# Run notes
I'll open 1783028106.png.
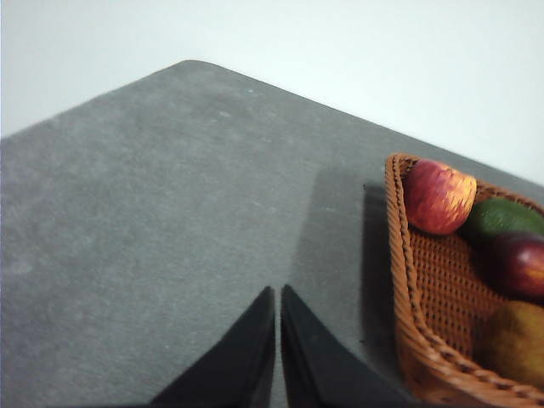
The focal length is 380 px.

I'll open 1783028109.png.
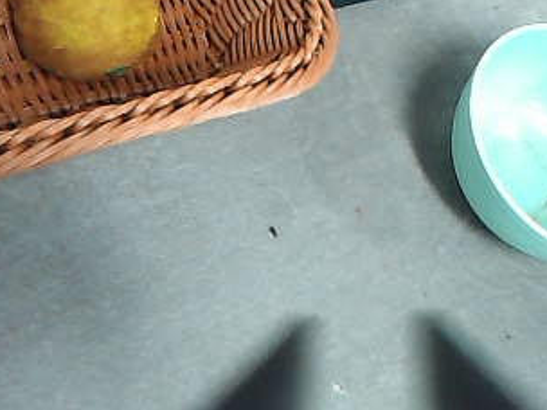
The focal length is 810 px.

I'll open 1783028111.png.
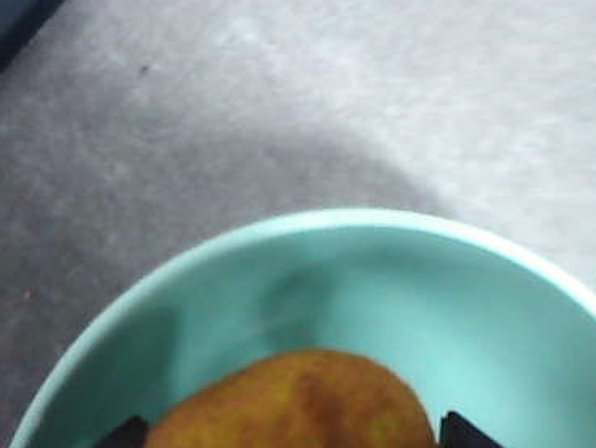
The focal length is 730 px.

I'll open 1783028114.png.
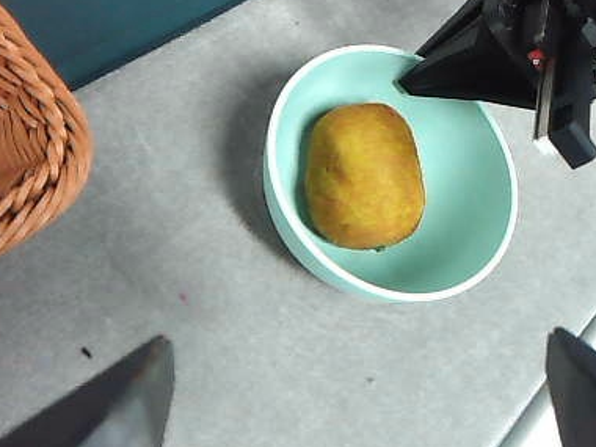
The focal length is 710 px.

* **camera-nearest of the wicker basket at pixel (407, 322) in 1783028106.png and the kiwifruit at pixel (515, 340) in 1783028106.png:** The wicker basket.
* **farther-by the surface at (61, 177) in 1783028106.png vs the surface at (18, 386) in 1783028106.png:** 13 centimeters.
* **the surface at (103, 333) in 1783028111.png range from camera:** 11 centimeters.
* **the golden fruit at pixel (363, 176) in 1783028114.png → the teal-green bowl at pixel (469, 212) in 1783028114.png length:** 6 centimeters.
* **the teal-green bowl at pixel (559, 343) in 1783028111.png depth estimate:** 13 centimeters.
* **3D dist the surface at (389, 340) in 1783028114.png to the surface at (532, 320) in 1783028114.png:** 8 centimeters.
